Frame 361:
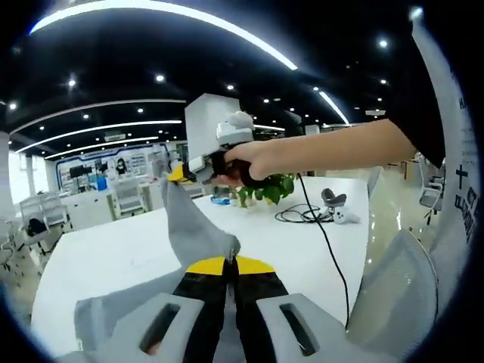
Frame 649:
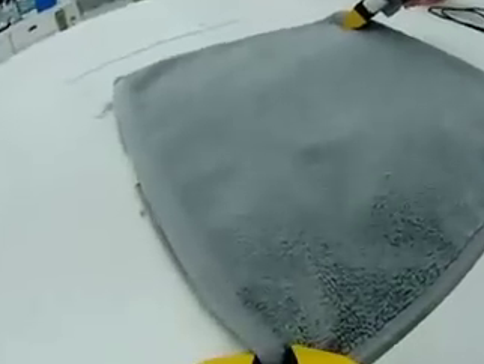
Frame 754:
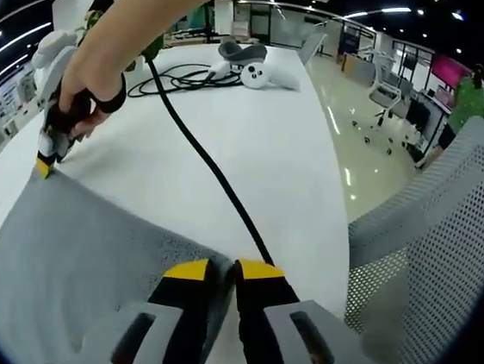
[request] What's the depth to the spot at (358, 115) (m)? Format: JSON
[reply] {"answer_m": 2.25}
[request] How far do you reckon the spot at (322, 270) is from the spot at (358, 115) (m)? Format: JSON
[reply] {"answer_m": 2.95}
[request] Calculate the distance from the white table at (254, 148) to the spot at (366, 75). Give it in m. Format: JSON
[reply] {"answer_m": 5.75}
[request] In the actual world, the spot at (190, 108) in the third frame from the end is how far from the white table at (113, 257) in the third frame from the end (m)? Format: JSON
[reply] {"answer_m": 4.19}
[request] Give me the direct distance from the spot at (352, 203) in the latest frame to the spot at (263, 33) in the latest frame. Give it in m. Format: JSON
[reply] {"answer_m": 5.97}
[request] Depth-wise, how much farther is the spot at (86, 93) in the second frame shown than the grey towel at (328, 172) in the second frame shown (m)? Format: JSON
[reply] {"answer_m": 0.16}
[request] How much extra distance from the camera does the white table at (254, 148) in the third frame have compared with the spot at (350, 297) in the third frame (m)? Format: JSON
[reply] {"answer_m": 0.11}
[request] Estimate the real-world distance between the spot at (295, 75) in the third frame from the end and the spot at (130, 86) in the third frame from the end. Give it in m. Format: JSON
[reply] {"answer_m": 3.71}
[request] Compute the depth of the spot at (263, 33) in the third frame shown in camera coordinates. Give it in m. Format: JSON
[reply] {"answer_m": 4.49}
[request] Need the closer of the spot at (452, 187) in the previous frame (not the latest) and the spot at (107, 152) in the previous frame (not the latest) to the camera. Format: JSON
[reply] {"answer": "spot at (452, 187) in the previous frame (not the latest)"}
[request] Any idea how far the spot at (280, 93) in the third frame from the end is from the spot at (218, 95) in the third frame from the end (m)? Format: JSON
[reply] {"answer_m": 1.76}
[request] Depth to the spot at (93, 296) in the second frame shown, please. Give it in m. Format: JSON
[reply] {"answer_m": 0.15}
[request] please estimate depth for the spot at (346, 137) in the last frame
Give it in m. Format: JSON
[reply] {"answer_m": 1.81}
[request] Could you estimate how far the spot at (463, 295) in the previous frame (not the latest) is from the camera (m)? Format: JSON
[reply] {"answer_m": 0.12}
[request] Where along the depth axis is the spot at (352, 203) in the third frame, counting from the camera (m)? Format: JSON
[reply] {"answer_m": 1.23}
